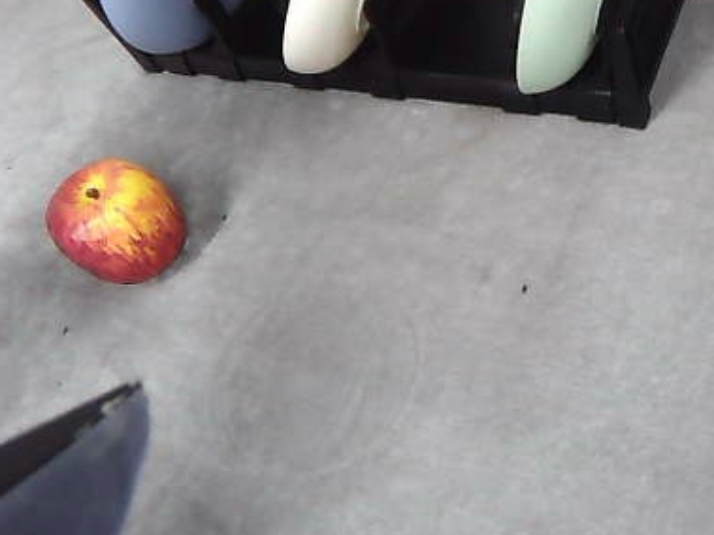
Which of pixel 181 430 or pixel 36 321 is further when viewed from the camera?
pixel 36 321

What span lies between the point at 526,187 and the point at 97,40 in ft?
1.368

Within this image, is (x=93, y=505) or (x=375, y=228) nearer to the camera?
(x=93, y=505)

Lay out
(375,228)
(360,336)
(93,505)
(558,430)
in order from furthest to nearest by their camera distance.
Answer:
(375,228) → (360,336) → (558,430) → (93,505)

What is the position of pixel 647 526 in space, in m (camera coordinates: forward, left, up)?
(0.367, -0.128, -0.115)

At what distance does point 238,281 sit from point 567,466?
0.235m

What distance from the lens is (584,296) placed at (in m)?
0.432

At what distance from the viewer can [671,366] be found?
0.396 metres

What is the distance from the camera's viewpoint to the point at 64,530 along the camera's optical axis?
110 millimetres

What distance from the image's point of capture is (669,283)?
0.416m

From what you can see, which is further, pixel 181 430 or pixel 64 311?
pixel 64 311

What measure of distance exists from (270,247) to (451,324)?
138 mm

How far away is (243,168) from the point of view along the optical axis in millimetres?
580

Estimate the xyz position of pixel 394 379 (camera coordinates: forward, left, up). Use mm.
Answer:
(454, -20, -60)

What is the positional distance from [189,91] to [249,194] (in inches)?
4.96

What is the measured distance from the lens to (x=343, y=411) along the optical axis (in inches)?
17.96

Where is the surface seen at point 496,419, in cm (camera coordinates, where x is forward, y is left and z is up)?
(42.0, -6.9, -7.6)

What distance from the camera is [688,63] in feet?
1.562

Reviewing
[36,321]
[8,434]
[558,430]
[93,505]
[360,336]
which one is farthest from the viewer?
[36,321]

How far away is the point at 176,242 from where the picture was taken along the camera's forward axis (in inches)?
21.56

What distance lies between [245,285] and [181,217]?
65mm

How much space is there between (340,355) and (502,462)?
113 millimetres

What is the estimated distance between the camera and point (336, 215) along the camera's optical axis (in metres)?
0.527
